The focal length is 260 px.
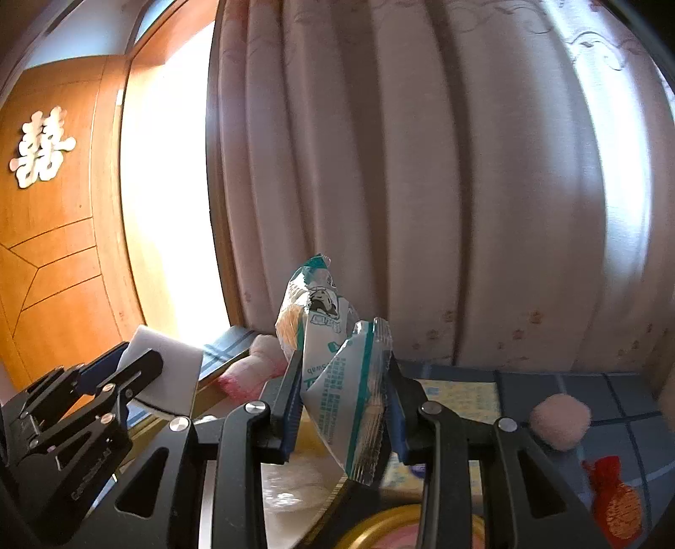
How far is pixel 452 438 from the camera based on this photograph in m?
0.060

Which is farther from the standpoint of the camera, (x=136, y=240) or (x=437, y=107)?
(x=136, y=240)

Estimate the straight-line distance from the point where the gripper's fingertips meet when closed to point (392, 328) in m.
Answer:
0.238

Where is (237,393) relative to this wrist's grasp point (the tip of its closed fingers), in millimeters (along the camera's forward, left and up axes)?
(121, 114, -75)

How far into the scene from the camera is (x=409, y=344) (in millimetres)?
355

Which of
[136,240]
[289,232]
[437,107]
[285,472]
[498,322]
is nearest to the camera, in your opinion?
[285,472]

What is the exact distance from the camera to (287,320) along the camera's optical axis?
5.72 inches

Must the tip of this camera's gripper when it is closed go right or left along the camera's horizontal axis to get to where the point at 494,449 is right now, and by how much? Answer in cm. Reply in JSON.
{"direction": "right", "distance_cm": 4.5}

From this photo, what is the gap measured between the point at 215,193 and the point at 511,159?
50.3cm

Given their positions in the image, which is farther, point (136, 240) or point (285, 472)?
point (136, 240)

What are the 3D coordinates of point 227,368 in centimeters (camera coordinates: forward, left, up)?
(28.2, 13.7, -9.5)

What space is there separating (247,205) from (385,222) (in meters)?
0.198

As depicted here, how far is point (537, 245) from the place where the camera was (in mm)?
234

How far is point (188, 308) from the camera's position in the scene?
1.003 meters

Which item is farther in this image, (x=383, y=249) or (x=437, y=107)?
(x=383, y=249)

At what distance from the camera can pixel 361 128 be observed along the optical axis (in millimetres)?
268

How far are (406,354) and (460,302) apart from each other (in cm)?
11.2

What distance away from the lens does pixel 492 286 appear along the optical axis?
0.919 feet

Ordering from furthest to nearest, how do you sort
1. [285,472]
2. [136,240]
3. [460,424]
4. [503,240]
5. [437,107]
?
[136,240]
[503,240]
[437,107]
[285,472]
[460,424]

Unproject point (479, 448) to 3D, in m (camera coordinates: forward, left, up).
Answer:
(0.061, -0.043, -0.049)

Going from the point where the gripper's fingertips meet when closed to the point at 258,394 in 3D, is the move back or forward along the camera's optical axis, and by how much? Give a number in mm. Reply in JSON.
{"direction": "forward", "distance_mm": 132}

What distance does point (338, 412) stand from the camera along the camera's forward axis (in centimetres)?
9.0

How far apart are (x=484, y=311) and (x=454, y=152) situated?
0.648 ft

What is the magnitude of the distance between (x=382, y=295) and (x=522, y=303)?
0.189 m

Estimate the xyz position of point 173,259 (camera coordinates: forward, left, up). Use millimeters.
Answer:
(895, 685, 124)

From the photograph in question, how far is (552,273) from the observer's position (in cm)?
23.5

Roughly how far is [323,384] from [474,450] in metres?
0.060
